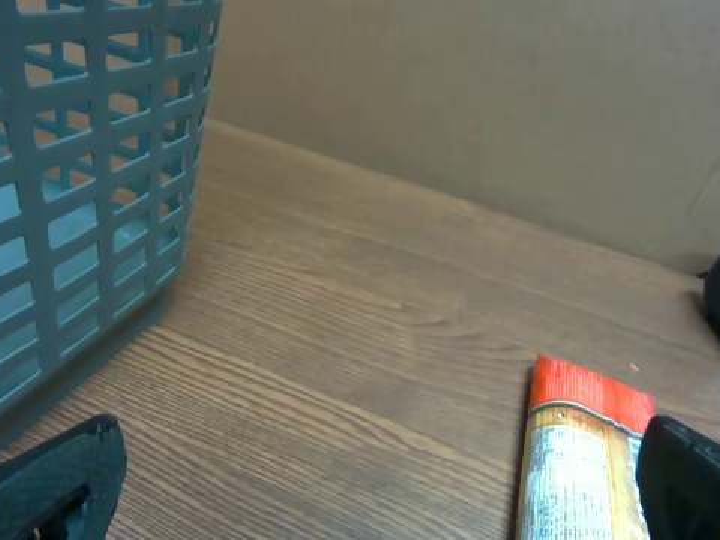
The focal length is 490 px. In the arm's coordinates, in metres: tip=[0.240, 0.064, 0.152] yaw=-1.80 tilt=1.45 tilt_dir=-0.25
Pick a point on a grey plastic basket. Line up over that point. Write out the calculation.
Grey plastic basket: at (35, 195)
Going straight down, the gripper lands: below the image
Offset right in the image ~ -0.124 m
Offset up in the image ~ 0.105 m
Image right, in the arm's axes = (cos(yaw), sin(yaw)) = (cos(-1.80), sin(-1.80)) = (-0.227, -0.974)
Image up, in the arm's axes = (-sin(yaw), cos(yaw)) = (0.974, -0.227)
Move = offset right * image right + offset up * image up = -0.124 * (-0.227, -0.974) + 0.105 * (0.974, -0.227) = (0.130, 0.097) m
New position = tip + move = (0.240, 0.064) + (0.130, 0.097) = (0.370, 0.161) m
Length of the move = sqrt(0.130**2 + 0.097**2) = 0.162 m
Lined up already (within 0.02 m)? 0.162 >= 0.02, so no
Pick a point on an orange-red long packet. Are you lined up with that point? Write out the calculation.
Orange-red long packet: at (581, 459)
Going straight down, the gripper lands: below the image
Offset right in the image ~ 0.148 m
Offset up in the image ~ 0.108 m
Image right, in the arm's axes = (cos(yaw), sin(yaw)) = (cos(-1.80), sin(-1.80)) = (-0.227, -0.974)
Image up, in the arm's axes = (-sin(yaw), cos(yaw)) = (0.974, -0.227)
Move = offset right * image right + offset up * image up = 0.148 * (-0.227, -0.974) + 0.108 * (0.974, -0.227) = (0.072, -0.169) m
New position = tip + move = (0.240, 0.064) + (0.072, -0.169) = (0.312, -0.105) m
Length of the move = sqrt(0.072**2 + (-0.169)**2) = 0.184 m
Lined up (within 0.02 m)? 0.184 >= 0.02, so no
